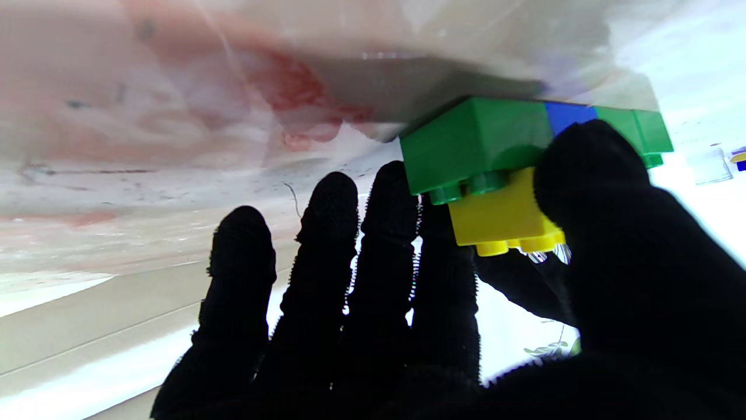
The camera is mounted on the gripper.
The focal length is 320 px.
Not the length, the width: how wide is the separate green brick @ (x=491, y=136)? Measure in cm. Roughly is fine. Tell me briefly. Probably around 2 centimetres.
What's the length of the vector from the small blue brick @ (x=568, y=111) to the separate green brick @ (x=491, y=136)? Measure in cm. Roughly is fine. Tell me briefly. Estimated: 4 centimetres.
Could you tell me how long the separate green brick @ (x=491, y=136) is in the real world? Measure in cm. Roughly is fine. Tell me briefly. Somewhere around 4 centimetres.
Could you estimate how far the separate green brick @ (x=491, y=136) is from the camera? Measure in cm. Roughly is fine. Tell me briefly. About 8 centimetres from the camera.
